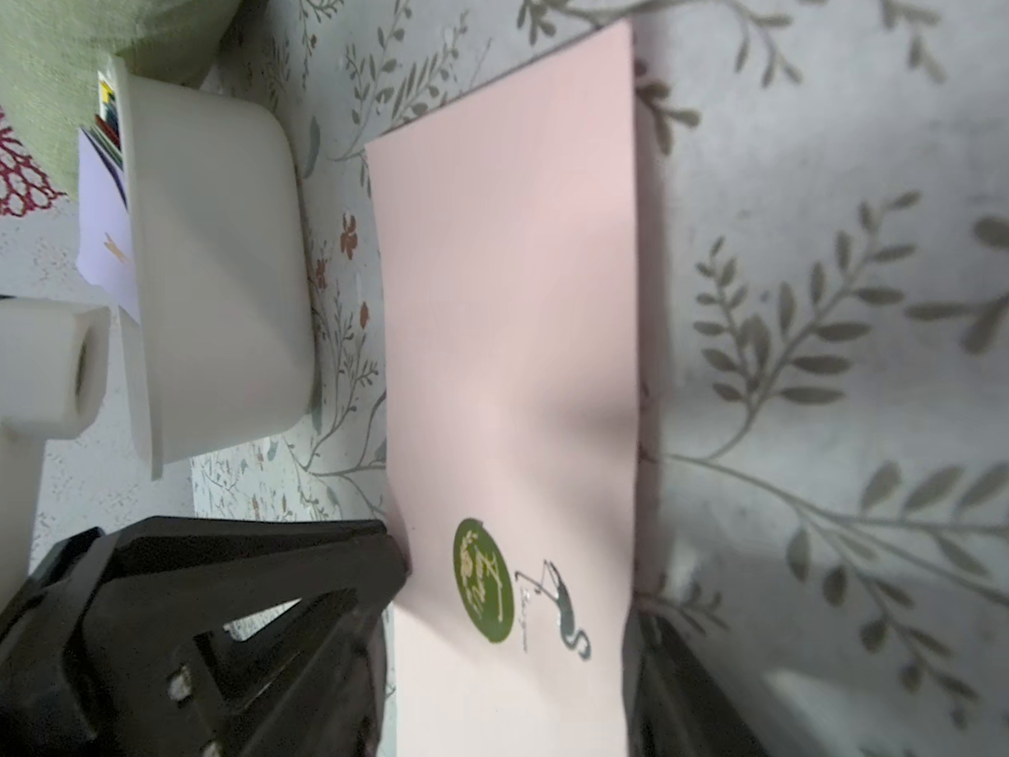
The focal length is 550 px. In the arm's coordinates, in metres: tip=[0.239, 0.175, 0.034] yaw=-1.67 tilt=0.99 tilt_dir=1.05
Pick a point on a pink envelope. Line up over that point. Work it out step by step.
Pink envelope: at (504, 180)
Going straight down, the gripper lands at: (604, 605)
Error right in the image ≈ -0.031 m
Error up in the image ≈ 0.079 m
Image right, in the arm's axes = (cos(yaw), sin(yaw)) = (cos(-1.67), sin(-1.67)) = (-0.099, -0.995)
Image up, in the arm's axes = (-sin(yaw), cos(yaw)) = (0.995, -0.099)
Move = error right × image right + error up × image up = -0.031 × (-0.099, -0.995) + 0.079 × (0.995, -0.099) = (0.082, 0.023) m
Target = tip + move = (0.239, 0.175) + (0.082, 0.023) = (0.321, 0.198) m
Distance to move = √(0.082² + 0.023²) = 0.085 m
Lined up already (within 0.02 m)? 0.085 ≥ 0.02, so no
